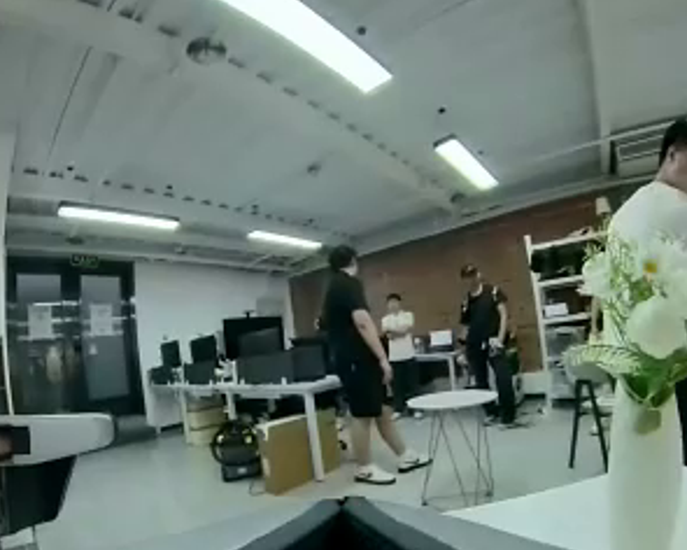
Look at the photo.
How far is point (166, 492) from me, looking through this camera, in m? Roughly 2.328 m.
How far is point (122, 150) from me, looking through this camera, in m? Roughly 2.775 m.
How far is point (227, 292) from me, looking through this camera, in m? Roughly 6.042 m.
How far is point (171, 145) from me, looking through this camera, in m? Roughly 2.892 m.
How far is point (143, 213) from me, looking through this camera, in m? Roughly 3.216 m.
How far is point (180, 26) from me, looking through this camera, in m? Roughly 1.782 m.
